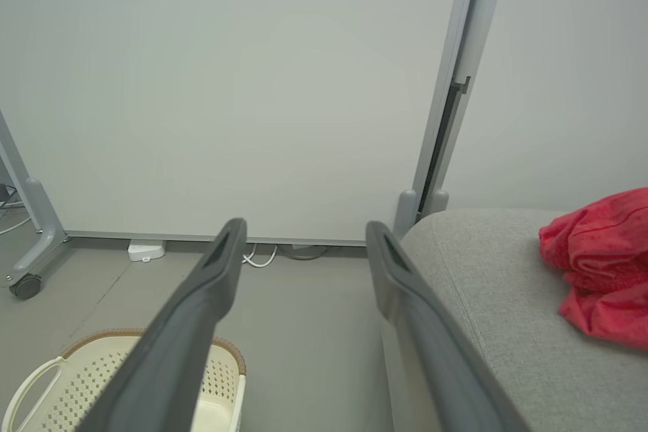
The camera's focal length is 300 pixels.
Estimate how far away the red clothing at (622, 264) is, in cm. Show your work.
Real span ≈ 12.6 cm
Edges: (622, 192), (622, 343)
Span in the image = 343 − 192 = 151 px
Depth = focal length × real span ÷ span in the image = 300 × 12.6 ÷ 151 = 25.0 cm
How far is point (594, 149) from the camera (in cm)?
64.4
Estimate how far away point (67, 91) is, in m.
0.62
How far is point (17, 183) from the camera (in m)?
0.74
